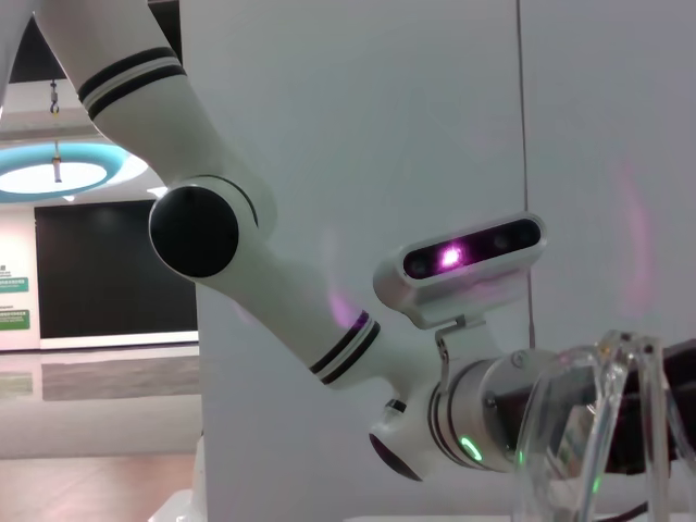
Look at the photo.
(1) What's the depth of the surface at [375, 483] in this frame? I need it in millimeters.
Solution: Approximately 761 mm.
(2) Is the surface at [469, 88] nearer than 300 mm to the camera or not? (Y/N)
Solution: N
(3) Work out how much farther the surface at [144, 313] lies from the camera than the surface at [274, 445] does. I need it in millimeters.
Solution: Roughly 5797 mm.
